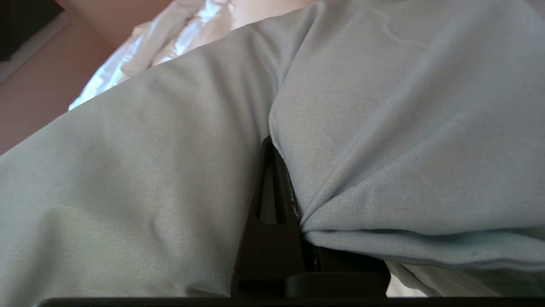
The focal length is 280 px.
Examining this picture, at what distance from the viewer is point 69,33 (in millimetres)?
2275

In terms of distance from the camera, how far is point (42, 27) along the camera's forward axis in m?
2.109

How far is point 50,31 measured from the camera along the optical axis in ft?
7.058

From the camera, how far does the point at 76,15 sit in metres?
2.360

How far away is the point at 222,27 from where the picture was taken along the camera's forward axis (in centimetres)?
101.9

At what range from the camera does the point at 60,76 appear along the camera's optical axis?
2151 mm

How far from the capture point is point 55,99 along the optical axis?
2089 millimetres

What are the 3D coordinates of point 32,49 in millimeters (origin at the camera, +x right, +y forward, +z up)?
(-1798, 2018, 787)

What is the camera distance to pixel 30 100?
195.3cm

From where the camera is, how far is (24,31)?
2.001 m
